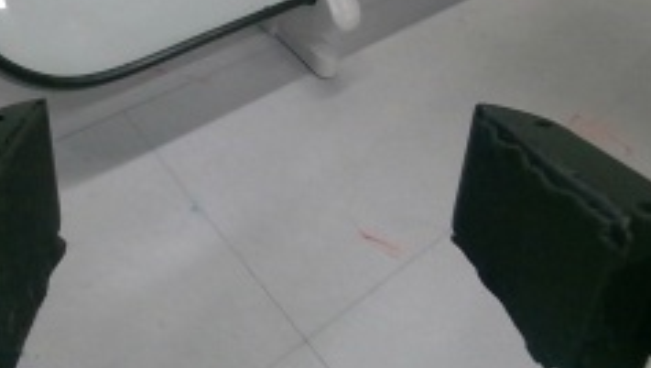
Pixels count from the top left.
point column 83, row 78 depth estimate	0.150 m.
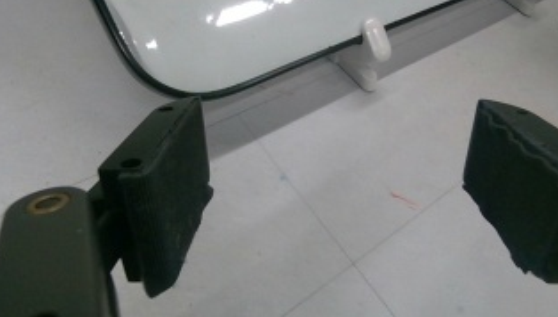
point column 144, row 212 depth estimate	0.078 m.
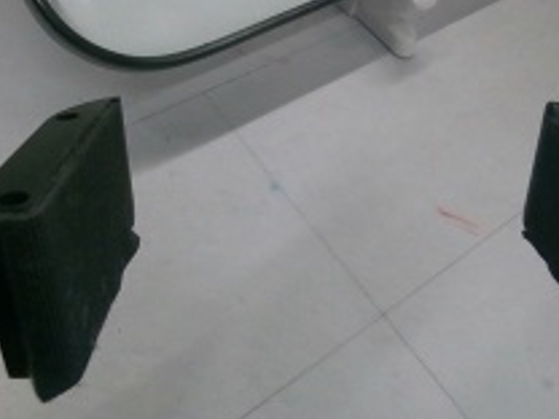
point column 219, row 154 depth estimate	0.182 m.
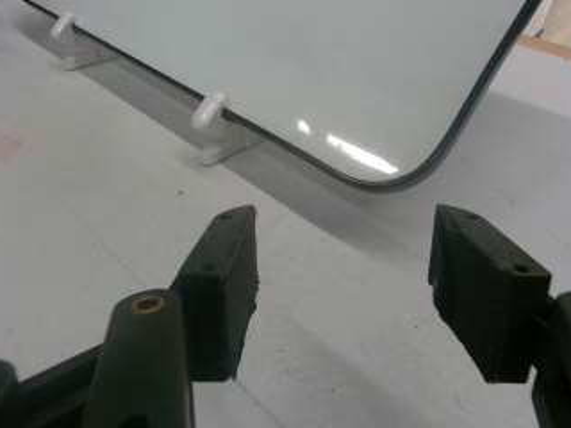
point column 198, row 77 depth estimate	0.218 m.
